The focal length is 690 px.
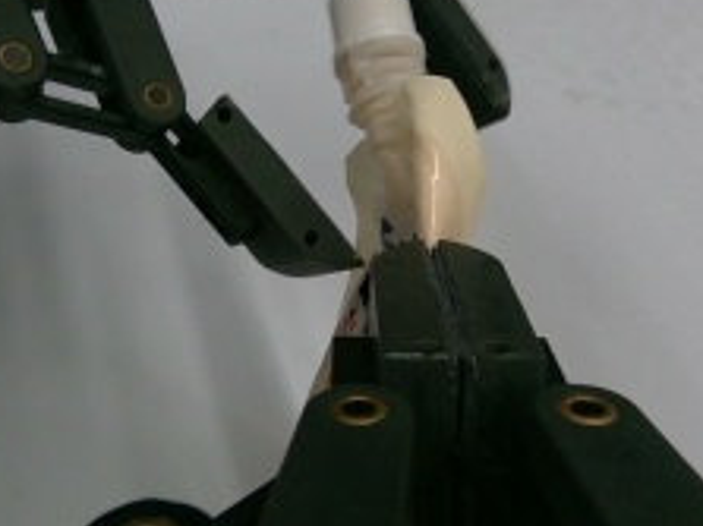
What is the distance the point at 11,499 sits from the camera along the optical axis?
21.9 centimetres

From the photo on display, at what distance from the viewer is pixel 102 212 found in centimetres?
28.7

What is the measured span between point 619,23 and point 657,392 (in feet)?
0.82

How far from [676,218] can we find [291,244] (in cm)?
25.7

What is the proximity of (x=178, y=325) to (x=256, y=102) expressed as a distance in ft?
0.42

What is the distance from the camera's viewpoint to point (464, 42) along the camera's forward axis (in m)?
0.15

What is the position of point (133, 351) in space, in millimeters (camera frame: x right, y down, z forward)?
(-79, 32, 253)

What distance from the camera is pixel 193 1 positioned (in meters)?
0.38

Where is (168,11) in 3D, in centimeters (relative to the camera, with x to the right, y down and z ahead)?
(-9.8, -13.5, 36.7)

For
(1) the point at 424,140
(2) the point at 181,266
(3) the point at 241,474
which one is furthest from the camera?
(2) the point at 181,266

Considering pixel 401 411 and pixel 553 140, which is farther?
pixel 553 140

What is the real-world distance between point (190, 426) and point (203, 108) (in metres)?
0.16

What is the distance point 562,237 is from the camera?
31.1cm

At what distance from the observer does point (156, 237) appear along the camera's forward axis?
28.3 centimetres

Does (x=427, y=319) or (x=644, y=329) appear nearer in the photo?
(x=427, y=319)

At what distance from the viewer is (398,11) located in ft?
0.37

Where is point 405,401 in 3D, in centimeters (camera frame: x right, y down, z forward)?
(0.6, 1.4, 7.1)

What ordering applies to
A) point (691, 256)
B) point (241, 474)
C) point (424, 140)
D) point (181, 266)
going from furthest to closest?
point (691, 256), point (181, 266), point (241, 474), point (424, 140)

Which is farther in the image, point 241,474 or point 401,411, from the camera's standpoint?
point 241,474

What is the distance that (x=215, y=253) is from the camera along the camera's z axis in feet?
0.93

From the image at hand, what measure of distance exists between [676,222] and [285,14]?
9.19 inches

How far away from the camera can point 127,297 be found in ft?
0.87

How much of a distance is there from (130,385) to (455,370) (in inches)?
7.61
